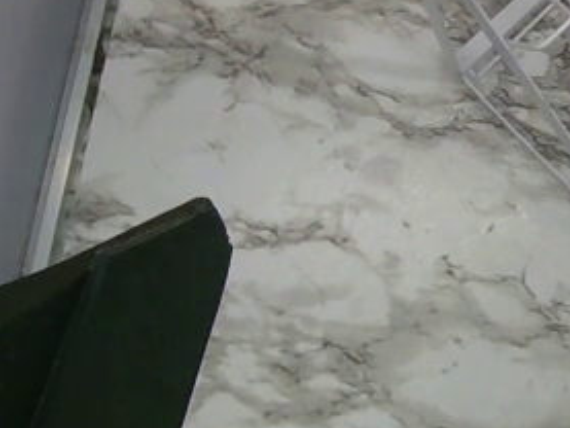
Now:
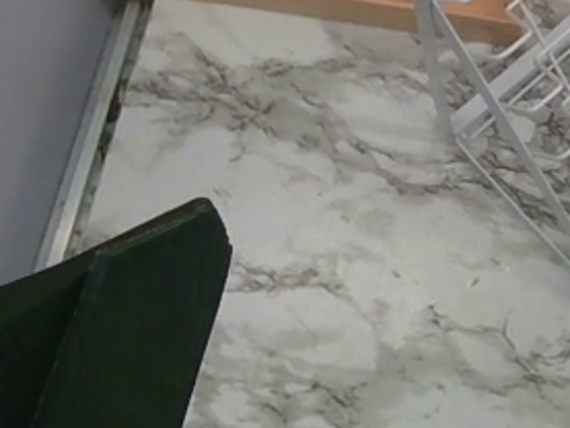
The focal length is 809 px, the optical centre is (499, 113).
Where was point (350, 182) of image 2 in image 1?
[353, 127]
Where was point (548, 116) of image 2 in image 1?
[562, 47]
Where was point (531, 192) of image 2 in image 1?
[547, 131]
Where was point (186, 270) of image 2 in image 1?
on the gripper
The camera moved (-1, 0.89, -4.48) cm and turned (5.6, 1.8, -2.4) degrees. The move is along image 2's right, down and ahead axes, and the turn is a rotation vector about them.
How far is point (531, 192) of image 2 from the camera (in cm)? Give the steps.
Same point in image 1: (547, 131)
Lens distortion: small
With the camera's turn undone = (547, 131) rotated by (-5.6, -1.8, 2.4) degrees = (519, 212)
Shift in y = 212 - 192 = 20 px
Pixels from centre = 212 - 113 = 99 px
Depth = (focal length × move down - pixels from centre × move ahead) / shift = (809 × 0.89 - 99 × (-4.48)) / 20 = (720.01 - (-443.52)) / 20 = 1163.53 / 20 = 58.2 cm
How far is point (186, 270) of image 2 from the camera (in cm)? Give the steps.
Same point in image 1: it moves with the camera, so can't triangulate
Depth by eye ≈ 13.1 cm
